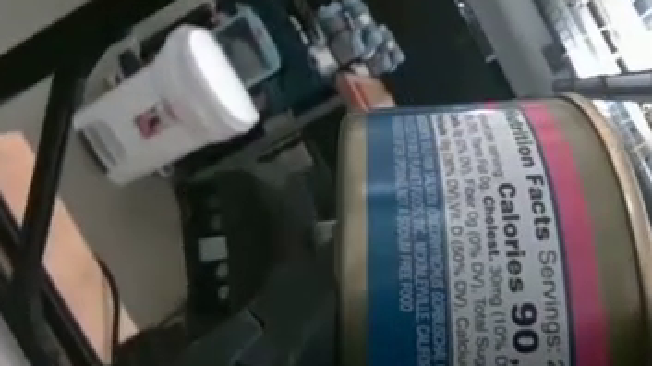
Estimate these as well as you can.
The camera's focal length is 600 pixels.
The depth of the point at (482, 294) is 0.076 meters.
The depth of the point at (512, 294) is 0.075 meters.
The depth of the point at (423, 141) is 0.090 meters.
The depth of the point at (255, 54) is 2.814 meters.
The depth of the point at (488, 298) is 0.075 meters.
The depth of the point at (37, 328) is 0.758 meters.
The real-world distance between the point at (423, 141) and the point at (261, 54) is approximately 2.798 meters.
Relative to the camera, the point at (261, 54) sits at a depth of 2.810 meters.
